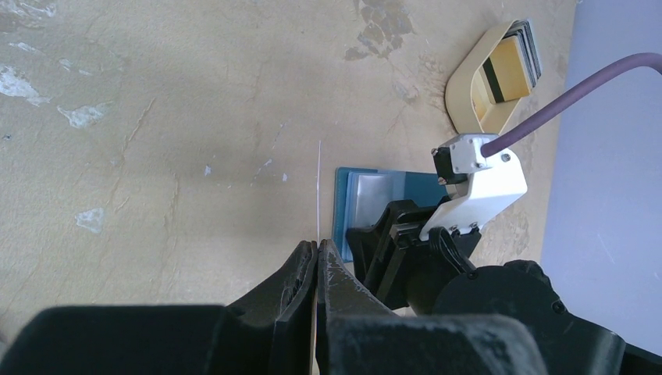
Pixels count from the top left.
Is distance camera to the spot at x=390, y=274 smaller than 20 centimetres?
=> No
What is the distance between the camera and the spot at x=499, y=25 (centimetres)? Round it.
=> 47 centimetres
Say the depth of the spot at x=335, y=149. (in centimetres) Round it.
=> 35 centimetres
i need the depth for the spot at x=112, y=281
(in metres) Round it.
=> 0.24 metres
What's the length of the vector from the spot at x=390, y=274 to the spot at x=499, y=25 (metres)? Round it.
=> 0.42 metres
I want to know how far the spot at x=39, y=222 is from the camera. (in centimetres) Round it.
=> 21 centimetres
